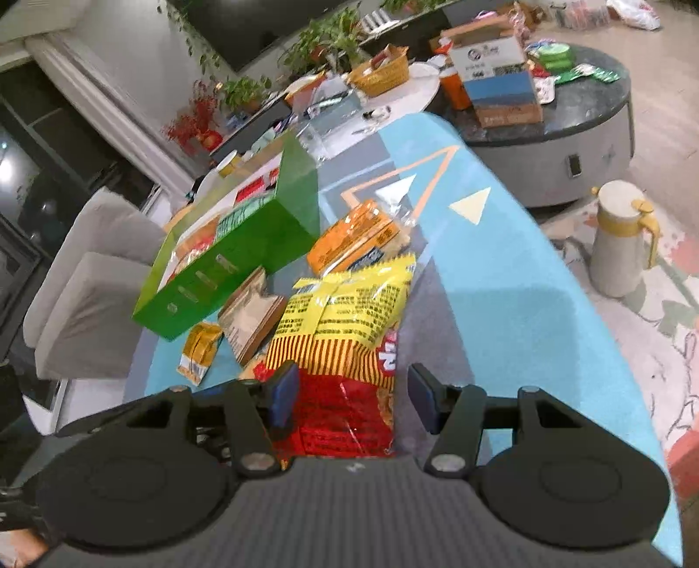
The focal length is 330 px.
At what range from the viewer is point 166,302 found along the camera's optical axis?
0.351 meters

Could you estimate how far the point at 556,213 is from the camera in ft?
2.389

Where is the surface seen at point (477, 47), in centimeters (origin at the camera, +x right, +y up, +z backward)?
(22.6, 44.1, -43.7)

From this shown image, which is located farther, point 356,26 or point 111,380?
point 356,26

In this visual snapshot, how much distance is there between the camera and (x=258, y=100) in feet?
6.512

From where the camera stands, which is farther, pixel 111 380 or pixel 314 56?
pixel 314 56

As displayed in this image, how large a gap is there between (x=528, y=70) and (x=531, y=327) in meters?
0.550

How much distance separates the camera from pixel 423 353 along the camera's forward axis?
189mm

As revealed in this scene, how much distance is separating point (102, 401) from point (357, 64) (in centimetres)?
164.9

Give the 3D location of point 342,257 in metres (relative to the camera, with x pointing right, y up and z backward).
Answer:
(-0.008, 0.023, -0.231)

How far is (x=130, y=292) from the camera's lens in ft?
1.805

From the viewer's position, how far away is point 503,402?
0.277 ft

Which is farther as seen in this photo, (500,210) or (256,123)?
(256,123)

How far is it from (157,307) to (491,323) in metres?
0.373

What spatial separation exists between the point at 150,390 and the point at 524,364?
441 mm

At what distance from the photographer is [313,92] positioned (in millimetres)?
860

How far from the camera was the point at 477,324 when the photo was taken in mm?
178
